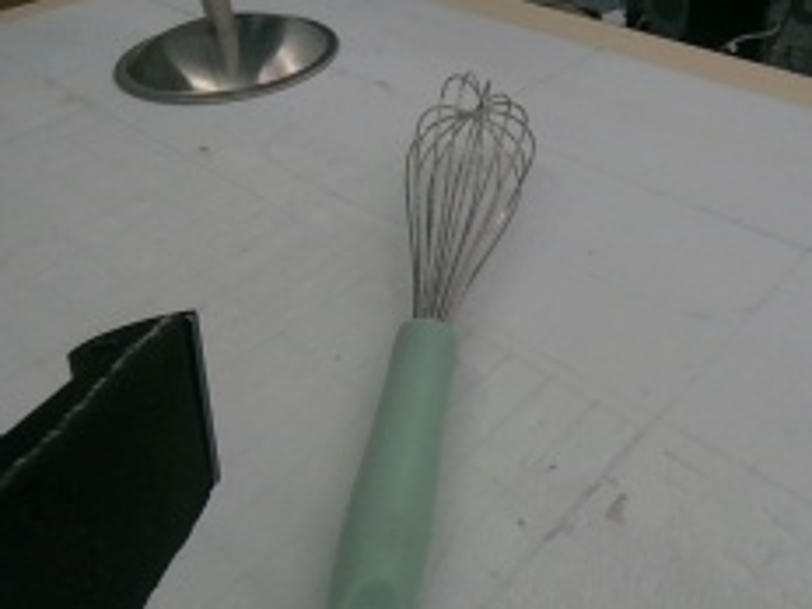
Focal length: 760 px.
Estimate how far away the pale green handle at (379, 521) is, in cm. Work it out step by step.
Physical size ≈ 2.3 cm
Edge pixels: (347, 516), (429, 530)
Apparent size = √((429 − 347)² + (530 − 516)²) = 83 px
Depth = focal length × physical size ÷ apparent size = 760 × 2.3 ÷ 83 = 21.1 cm
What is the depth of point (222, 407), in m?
0.268
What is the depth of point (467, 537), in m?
0.225
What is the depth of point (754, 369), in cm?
27.3
